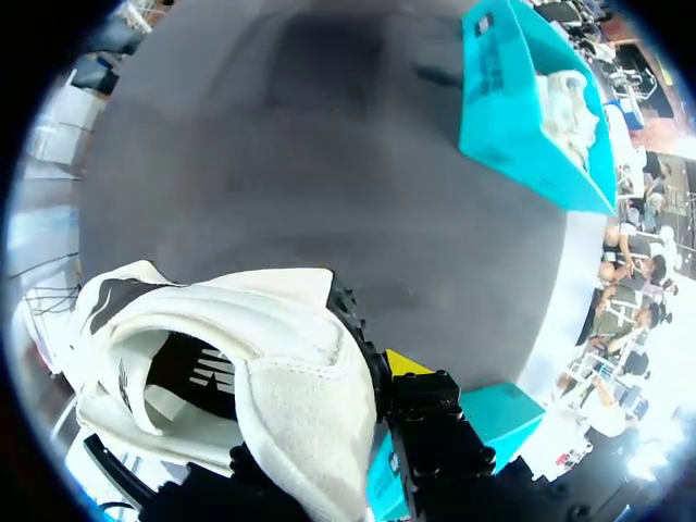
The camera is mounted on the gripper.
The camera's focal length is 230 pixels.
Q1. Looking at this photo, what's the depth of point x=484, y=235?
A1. 0.304 m

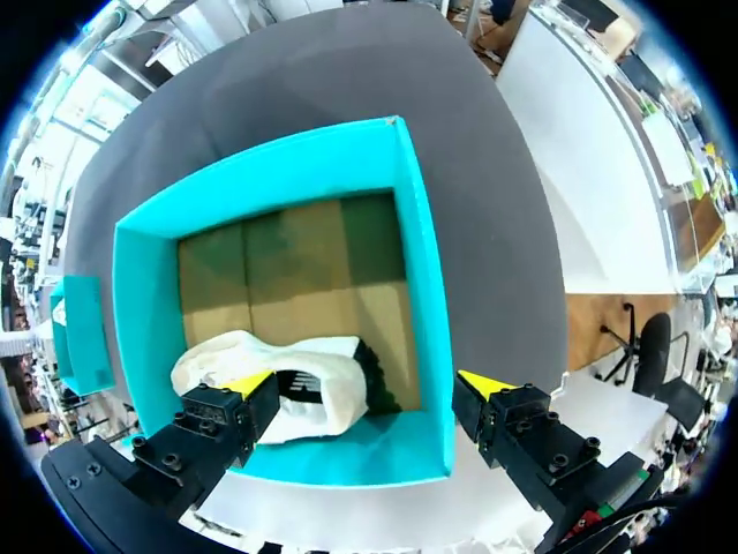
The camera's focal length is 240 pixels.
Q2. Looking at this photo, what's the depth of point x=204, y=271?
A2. 0.312 m

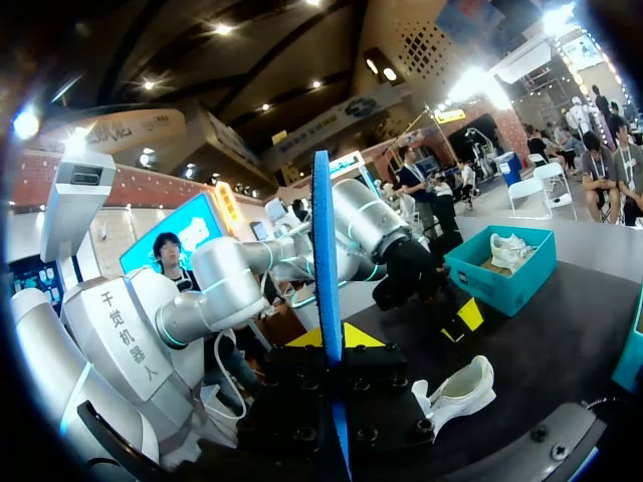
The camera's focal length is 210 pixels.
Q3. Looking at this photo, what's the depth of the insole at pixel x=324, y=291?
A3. 0.077 m

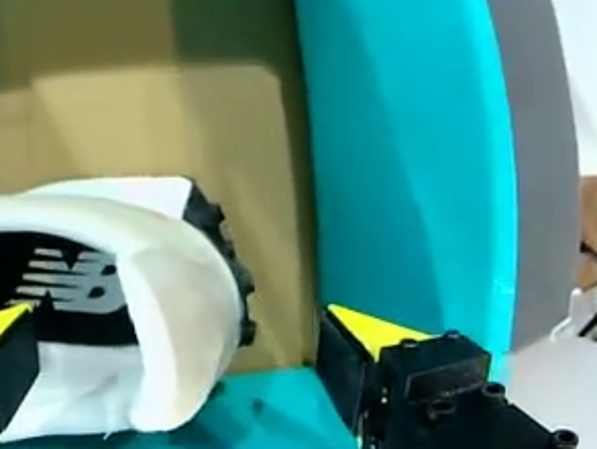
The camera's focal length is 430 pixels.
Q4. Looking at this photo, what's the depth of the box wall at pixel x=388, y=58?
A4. 0.140 m

